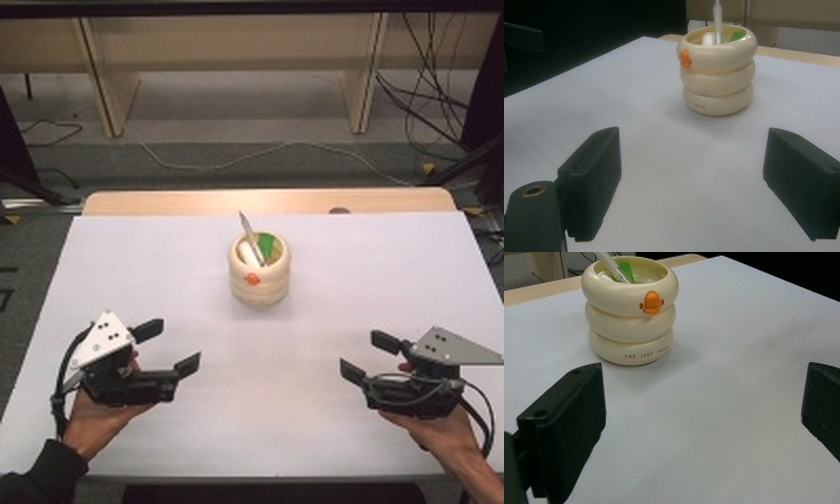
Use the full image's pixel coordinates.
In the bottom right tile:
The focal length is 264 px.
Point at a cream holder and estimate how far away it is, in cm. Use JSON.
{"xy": [629, 309], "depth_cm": 25.1}
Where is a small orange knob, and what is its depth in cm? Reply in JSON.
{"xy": [651, 303], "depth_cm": 24.9}
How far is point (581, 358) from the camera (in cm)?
30.6
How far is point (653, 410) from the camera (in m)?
0.26
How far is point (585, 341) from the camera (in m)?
0.33
